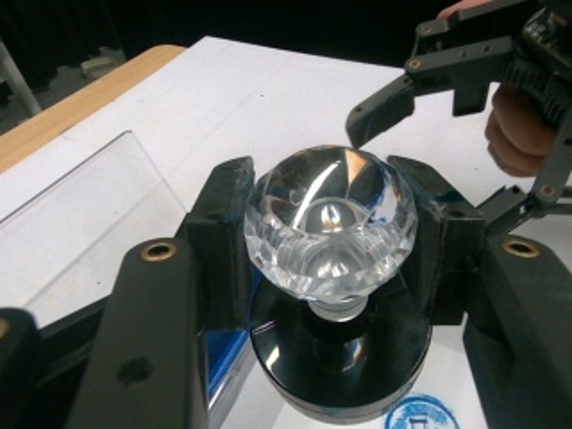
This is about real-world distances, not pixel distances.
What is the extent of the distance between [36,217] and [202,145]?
0.20m

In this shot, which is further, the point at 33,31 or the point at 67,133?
the point at 33,31

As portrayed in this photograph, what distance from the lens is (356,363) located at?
9.3 cm

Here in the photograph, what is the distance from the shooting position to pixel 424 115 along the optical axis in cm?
41.8

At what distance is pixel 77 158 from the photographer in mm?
393

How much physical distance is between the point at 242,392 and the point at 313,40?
801 mm

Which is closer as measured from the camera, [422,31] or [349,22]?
[422,31]

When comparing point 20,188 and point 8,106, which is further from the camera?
point 8,106

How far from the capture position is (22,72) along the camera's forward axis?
1781mm

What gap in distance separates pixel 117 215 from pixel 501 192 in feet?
0.73

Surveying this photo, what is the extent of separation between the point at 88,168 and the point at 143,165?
0.125 ft

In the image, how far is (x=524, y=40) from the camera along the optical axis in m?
0.17

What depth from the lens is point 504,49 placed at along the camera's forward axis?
0.17m

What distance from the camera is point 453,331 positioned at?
9.46 inches

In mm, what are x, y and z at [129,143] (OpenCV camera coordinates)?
(-101, -46, 255)

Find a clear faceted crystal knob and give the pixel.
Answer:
[328, 210]

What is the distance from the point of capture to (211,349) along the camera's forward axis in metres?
0.23

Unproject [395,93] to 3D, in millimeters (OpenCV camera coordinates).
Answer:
(54, -59, 189)
